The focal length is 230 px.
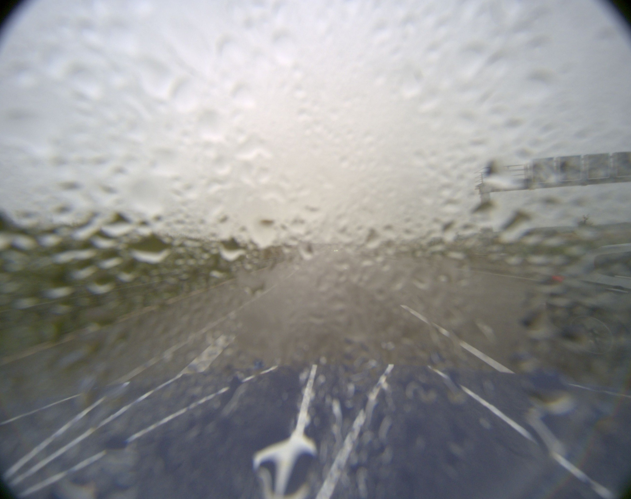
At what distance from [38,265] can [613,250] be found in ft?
71.9

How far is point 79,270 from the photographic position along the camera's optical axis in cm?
947

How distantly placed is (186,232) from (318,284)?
18.1 metres

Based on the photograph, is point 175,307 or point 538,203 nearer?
point 175,307

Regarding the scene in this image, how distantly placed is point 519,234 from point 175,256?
54.3m

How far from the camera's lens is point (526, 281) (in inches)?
146

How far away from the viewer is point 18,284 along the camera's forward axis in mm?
7222

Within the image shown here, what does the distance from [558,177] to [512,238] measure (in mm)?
24242

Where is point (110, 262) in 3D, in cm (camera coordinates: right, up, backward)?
(-1030, -65, -1132)

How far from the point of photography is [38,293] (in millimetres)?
7317

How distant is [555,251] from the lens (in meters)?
10.7

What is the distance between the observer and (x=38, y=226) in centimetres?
1062

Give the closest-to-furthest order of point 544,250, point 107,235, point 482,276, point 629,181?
point 482,276 < point 544,250 < point 107,235 < point 629,181

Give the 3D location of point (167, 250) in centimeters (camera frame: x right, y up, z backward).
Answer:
(-1110, -5, -1691)

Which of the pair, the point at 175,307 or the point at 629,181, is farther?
the point at 629,181

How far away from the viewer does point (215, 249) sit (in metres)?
24.0

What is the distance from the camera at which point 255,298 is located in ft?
25.5

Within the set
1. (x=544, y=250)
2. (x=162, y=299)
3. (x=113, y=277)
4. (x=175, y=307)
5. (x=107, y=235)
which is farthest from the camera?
(x=107, y=235)

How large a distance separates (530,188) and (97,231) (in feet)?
91.1

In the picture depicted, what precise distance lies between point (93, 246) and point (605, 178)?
30658mm

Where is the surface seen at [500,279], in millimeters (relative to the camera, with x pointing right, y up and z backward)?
(3582, -572, -4349)

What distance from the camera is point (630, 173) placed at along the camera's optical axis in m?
14.7

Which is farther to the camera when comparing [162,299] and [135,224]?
[135,224]
